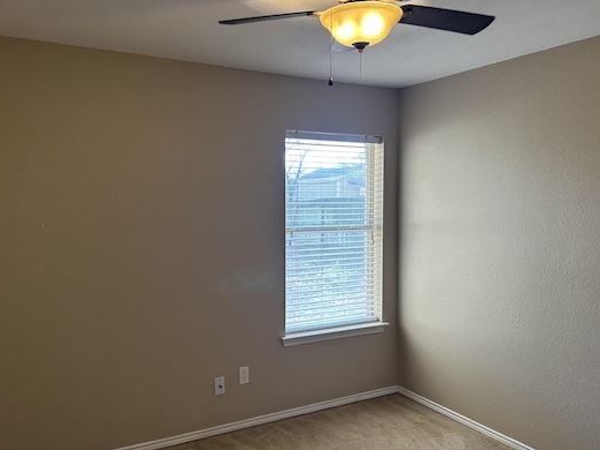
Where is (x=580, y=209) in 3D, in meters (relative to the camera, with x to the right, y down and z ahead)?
(1.51, -0.08, 2.78)

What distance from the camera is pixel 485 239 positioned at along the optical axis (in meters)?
3.32

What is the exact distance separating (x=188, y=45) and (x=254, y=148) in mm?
819

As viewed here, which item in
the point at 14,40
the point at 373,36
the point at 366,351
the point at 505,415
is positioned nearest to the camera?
the point at 373,36

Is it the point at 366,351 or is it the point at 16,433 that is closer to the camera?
the point at 16,433

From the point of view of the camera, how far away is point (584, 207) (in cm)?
276

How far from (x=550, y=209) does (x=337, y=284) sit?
154 cm

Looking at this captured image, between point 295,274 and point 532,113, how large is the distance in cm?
182

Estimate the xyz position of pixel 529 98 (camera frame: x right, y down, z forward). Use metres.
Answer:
(1.35, -0.75, 3.02)

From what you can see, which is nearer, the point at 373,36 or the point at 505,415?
the point at 373,36

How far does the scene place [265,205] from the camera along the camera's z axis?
341 cm

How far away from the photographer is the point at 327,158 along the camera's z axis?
3710mm

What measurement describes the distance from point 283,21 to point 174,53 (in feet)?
2.78

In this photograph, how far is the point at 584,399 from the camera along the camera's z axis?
2.78m

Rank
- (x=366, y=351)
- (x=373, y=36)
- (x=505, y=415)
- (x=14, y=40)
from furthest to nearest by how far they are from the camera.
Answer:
(x=366, y=351) → (x=505, y=415) → (x=14, y=40) → (x=373, y=36)

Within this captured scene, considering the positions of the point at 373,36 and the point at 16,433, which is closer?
the point at 373,36

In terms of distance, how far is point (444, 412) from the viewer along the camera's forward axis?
3.63 meters

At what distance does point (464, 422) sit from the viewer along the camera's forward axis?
3.46 m

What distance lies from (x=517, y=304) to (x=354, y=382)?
1.36 metres

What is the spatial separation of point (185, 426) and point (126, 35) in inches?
91.9

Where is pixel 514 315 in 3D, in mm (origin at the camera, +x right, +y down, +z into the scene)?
(1305, 553, 3137)

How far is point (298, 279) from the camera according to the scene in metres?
3.62

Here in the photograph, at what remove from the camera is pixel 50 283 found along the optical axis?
108 inches
